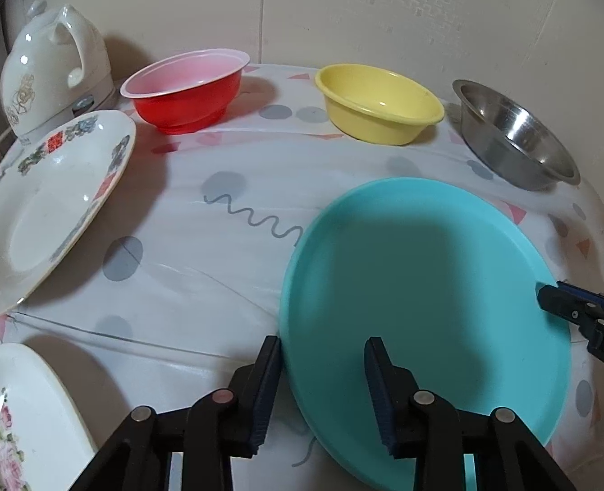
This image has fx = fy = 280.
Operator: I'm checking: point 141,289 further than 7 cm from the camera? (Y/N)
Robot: Y.
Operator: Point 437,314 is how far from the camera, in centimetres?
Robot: About 13.9 cm.
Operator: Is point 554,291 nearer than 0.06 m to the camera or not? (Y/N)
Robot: N.
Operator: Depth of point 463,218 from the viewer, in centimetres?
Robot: About 17.9 cm.
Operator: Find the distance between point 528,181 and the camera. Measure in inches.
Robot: About 8.0 in.
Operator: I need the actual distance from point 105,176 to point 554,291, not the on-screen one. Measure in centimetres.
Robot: About 31.7 cm.
